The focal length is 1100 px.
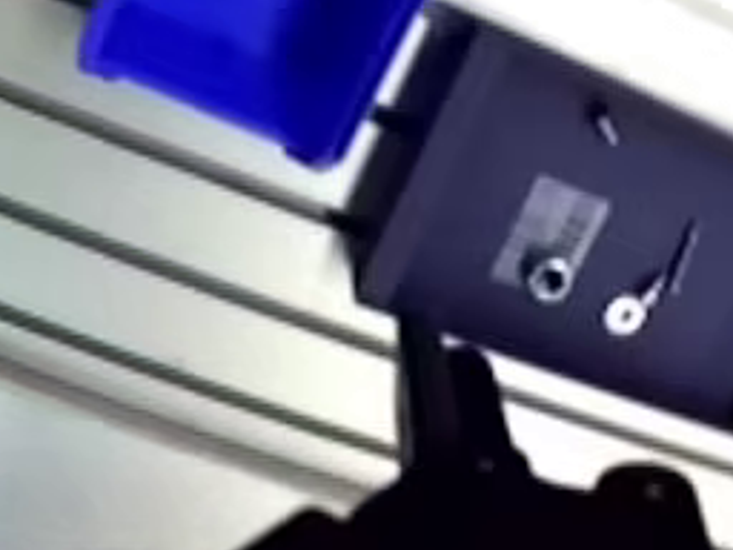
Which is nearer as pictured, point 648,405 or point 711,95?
point 711,95

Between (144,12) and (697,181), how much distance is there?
0.812ft

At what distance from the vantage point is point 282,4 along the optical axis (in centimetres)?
43.0

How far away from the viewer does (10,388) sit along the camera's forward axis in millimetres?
485

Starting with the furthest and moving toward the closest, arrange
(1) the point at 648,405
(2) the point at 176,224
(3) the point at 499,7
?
(1) the point at 648,405, (2) the point at 176,224, (3) the point at 499,7

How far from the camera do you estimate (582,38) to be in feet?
1.465

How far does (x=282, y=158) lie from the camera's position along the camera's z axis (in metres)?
0.461

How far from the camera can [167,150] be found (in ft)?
1.513

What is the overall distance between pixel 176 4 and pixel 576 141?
0.579 ft

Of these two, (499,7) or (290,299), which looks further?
(290,299)

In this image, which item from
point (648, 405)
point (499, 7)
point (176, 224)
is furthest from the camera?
point (648, 405)

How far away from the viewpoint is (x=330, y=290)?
486 millimetres

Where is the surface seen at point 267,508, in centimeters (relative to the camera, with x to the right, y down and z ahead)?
(-4.7, 11.3, 52.2)

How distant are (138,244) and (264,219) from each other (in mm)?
56

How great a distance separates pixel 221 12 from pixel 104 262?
12.3 centimetres

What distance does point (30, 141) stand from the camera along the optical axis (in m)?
0.449

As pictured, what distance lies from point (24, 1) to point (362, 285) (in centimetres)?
18.2

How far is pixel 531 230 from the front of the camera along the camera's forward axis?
18.62 inches

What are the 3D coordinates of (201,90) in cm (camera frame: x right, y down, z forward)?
(-6.2, -6.9, 40.7)

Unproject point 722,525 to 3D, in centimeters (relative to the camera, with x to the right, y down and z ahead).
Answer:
(19.1, 13.6, 55.7)

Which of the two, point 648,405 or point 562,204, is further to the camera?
point 648,405

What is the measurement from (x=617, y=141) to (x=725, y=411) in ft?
0.510

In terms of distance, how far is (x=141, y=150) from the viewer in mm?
457
